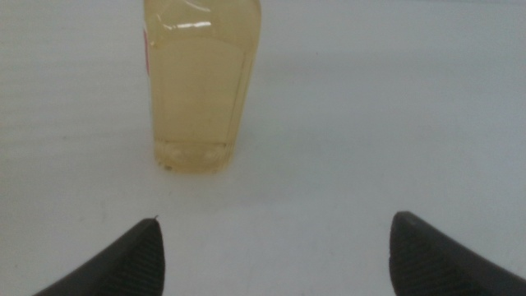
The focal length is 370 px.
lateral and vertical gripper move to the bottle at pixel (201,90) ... Left 3.9 cm and up 2.4 cm
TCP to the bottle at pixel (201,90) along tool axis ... 10.7 cm
